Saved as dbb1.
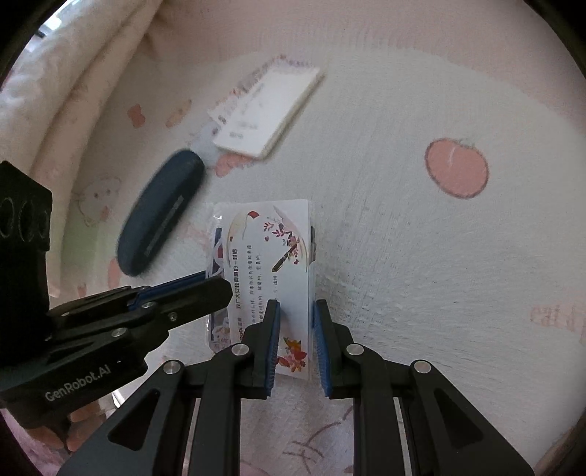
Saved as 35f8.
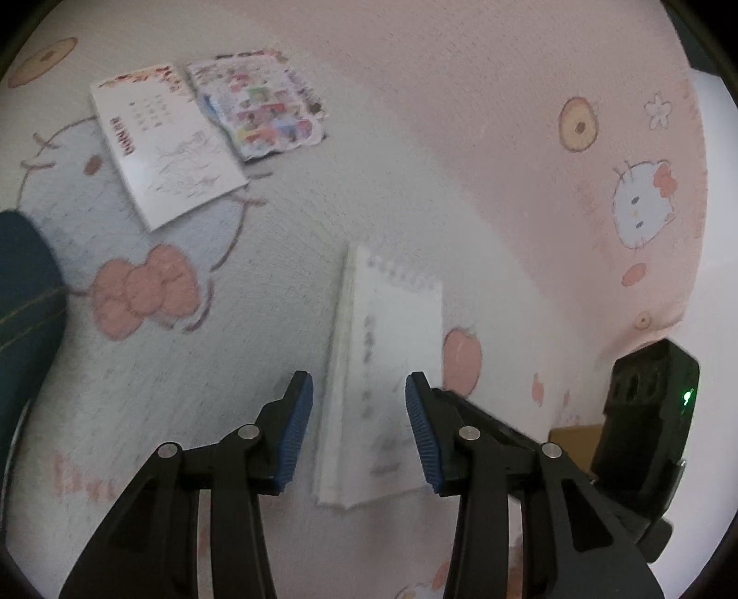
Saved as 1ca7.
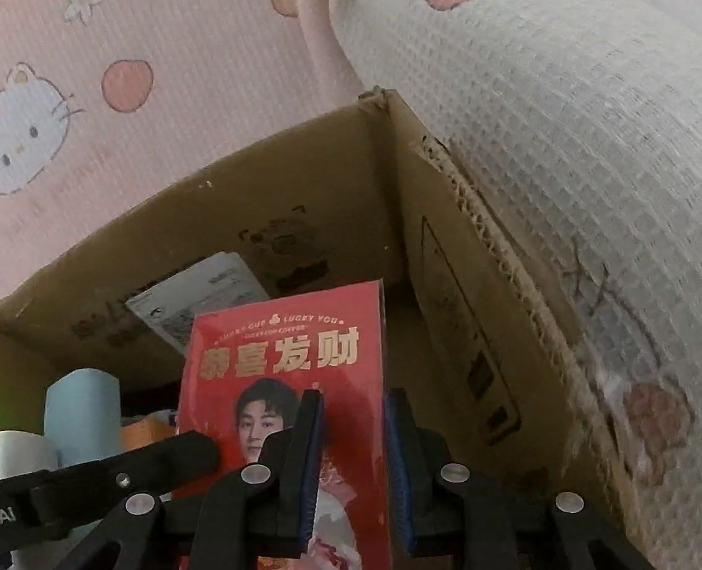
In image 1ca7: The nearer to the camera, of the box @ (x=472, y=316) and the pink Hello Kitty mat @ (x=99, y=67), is the box.
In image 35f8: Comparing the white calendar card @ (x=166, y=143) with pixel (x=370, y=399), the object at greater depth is pixel (x=370, y=399).
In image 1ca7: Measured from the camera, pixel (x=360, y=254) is 22.1 centimetres away.
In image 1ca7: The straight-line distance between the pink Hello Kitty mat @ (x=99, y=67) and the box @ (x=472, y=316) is 42.7 centimetres.
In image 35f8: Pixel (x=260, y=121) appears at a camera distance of 11.6 centimetres.
